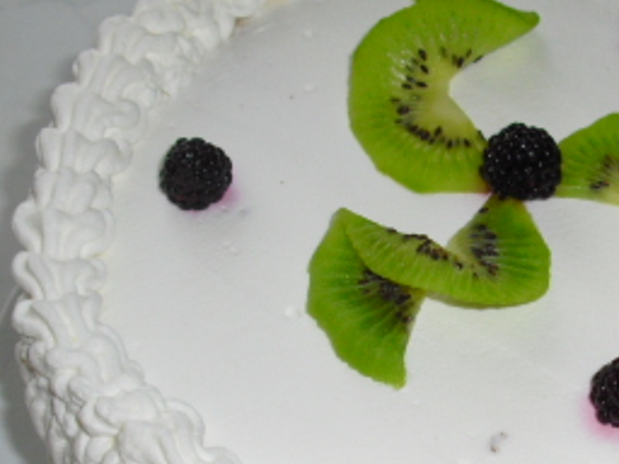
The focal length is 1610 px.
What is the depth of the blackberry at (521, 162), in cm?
40.3
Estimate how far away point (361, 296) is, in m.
0.380
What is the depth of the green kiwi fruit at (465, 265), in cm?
39.4
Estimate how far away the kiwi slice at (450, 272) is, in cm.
39.4
